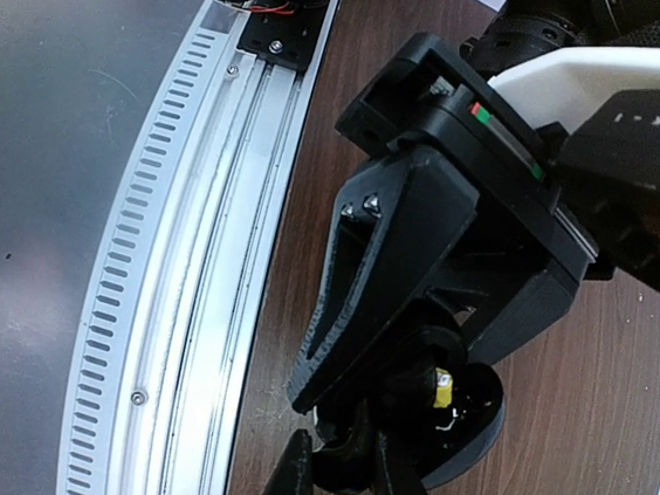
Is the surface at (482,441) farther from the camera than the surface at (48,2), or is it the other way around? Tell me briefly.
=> Probably the surface at (48,2).
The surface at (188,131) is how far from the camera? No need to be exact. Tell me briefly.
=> Looks like 12 inches.
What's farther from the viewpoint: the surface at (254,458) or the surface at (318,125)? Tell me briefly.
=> The surface at (318,125) sits farther back.
